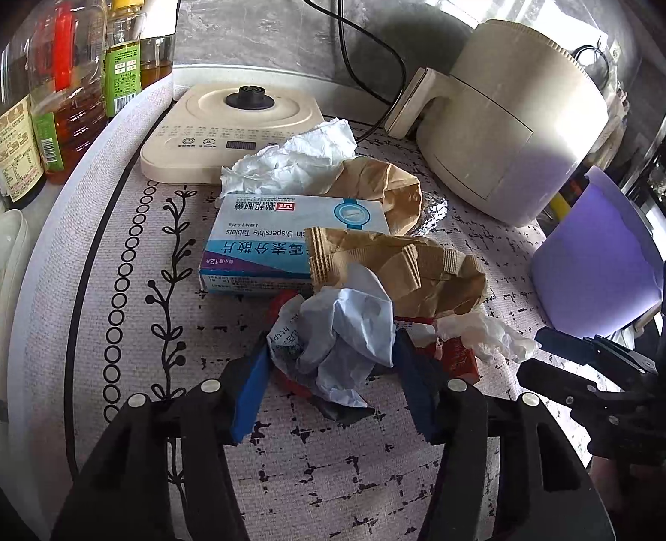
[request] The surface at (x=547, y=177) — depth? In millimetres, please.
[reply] Maybe 236 mm.
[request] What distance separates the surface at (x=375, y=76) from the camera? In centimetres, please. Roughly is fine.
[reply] The depth is 32 cm.
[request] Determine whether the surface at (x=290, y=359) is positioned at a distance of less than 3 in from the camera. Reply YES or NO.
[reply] NO
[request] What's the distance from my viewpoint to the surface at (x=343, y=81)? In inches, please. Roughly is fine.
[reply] 13 in, roughly.
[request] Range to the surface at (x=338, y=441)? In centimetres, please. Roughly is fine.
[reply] Somewhere near 11 cm.
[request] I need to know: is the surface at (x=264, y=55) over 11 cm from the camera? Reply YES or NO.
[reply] YES
